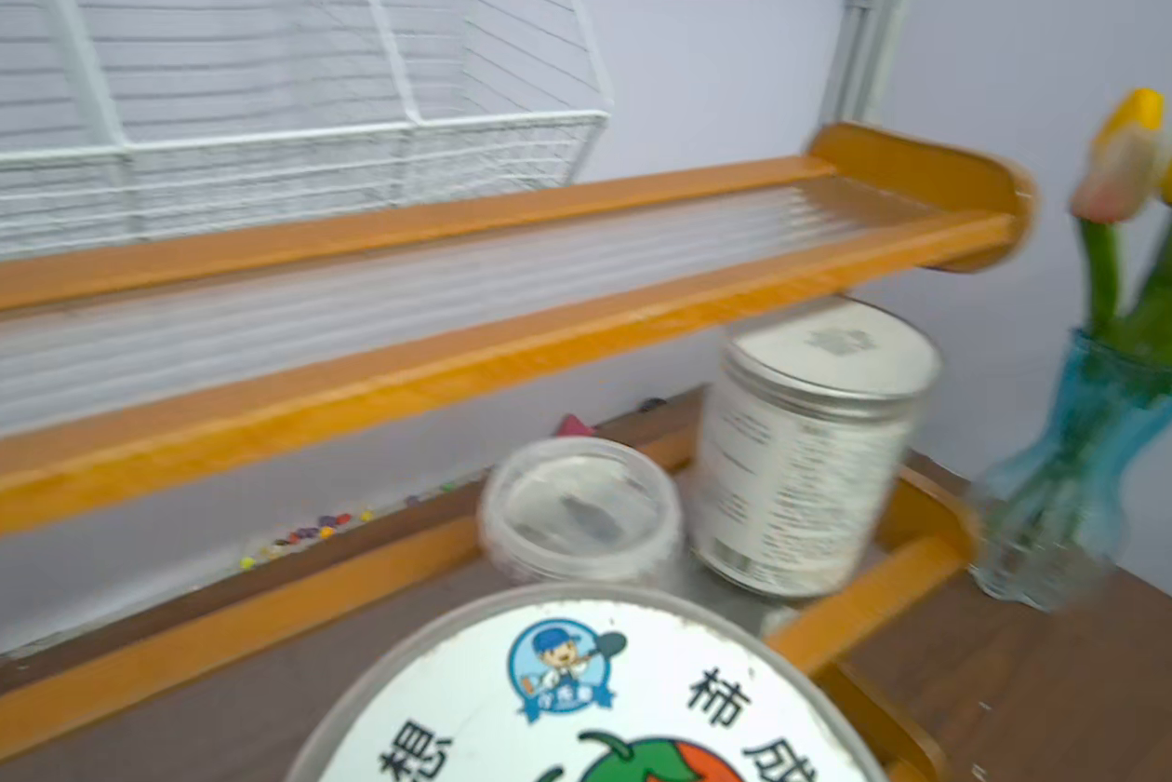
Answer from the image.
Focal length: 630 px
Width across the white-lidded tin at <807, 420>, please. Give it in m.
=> 0.078 m
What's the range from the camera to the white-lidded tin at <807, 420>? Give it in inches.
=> 9.0 in
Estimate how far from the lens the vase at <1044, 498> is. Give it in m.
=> 0.464 m
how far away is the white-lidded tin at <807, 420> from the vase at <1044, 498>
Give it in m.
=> 0.353 m
